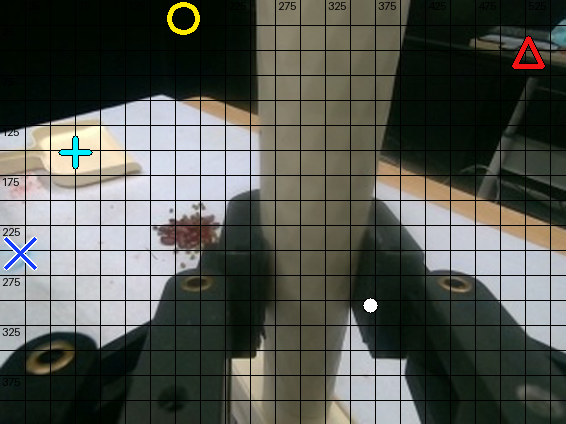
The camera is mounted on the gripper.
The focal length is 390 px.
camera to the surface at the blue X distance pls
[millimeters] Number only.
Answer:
345
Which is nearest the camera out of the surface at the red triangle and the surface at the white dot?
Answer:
surface at the white dot
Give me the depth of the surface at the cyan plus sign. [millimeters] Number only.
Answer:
516
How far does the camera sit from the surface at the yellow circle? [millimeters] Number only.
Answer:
1419
